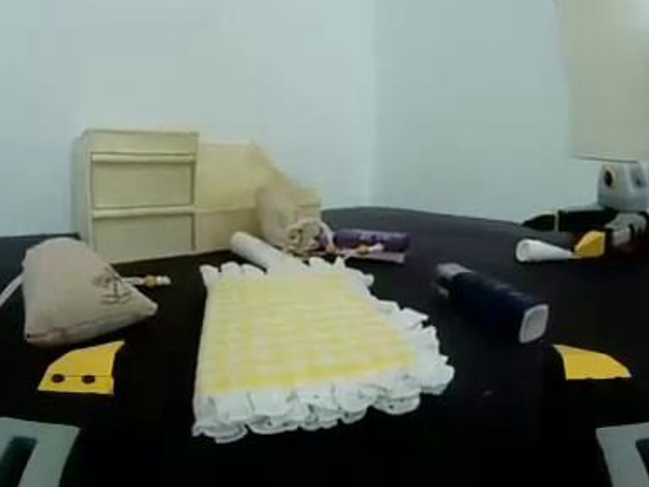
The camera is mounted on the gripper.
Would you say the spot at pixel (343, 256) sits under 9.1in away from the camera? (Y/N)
N.

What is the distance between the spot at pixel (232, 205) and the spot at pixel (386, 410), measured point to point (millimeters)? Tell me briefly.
The Euclidean distance from the spot at pixel (232, 205) to the spot at pixel (386, 410) measures 357mm.

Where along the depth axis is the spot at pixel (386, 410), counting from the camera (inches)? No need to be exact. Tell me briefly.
The spot at pixel (386, 410) sits 6in from the camera.

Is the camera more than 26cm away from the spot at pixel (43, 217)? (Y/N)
Y.

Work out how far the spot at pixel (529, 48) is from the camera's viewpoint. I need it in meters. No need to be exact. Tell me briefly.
Measured from the camera, the spot at pixel (529, 48) is 0.59m away.

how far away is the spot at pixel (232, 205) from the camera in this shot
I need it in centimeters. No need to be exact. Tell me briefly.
Measured from the camera, the spot at pixel (232, 205) is 45cm away.

